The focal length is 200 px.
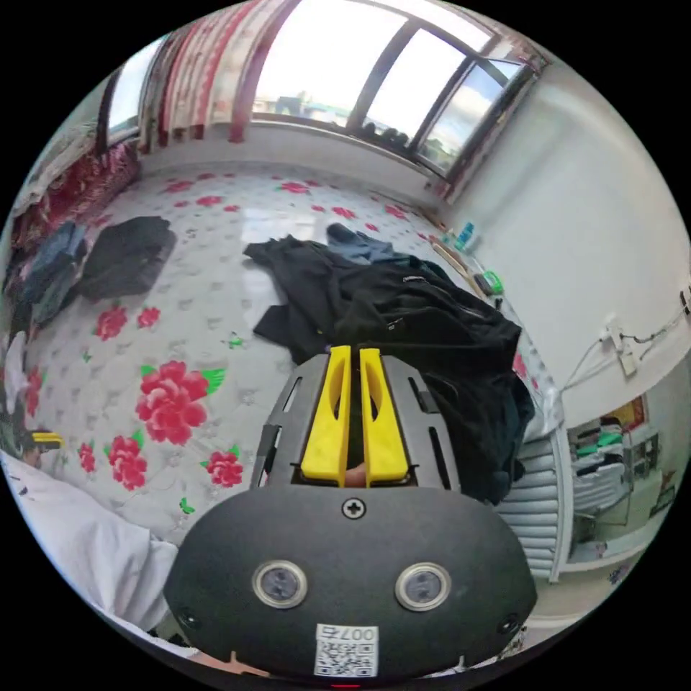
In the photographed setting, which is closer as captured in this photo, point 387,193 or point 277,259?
point 277,259

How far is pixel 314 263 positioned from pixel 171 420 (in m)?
0.61

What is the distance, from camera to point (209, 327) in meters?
0.52

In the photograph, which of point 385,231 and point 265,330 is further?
point 385,231

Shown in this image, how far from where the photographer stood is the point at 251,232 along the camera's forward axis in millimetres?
765

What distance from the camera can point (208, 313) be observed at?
1.756 feet

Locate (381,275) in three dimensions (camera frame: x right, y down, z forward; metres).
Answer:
(0.092, -0.206, 0.512)

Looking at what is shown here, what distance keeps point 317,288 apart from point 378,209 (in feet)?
4.27

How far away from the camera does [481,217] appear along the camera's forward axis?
4.577 feet

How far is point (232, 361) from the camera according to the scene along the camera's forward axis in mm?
501

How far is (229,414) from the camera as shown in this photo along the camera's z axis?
1.438 feet

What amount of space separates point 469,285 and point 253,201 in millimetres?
1606

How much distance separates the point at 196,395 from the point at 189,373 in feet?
0.22

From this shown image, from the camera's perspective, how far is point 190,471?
339 millimetres

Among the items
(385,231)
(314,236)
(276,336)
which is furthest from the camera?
(385,231)

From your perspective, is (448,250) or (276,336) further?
(448,250)

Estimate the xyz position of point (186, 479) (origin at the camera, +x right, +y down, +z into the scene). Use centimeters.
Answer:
(-37.1, 29.4, 32.5)

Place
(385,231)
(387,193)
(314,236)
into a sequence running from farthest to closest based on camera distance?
(387,193), (385,231), (314,236)

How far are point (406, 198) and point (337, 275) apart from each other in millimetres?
1920

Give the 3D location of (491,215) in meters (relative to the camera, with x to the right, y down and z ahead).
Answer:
(1.322, -1.245, 1.297)

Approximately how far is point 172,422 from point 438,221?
256.0cm

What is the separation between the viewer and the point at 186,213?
2.291ft

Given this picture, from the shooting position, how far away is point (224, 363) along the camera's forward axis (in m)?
0.49
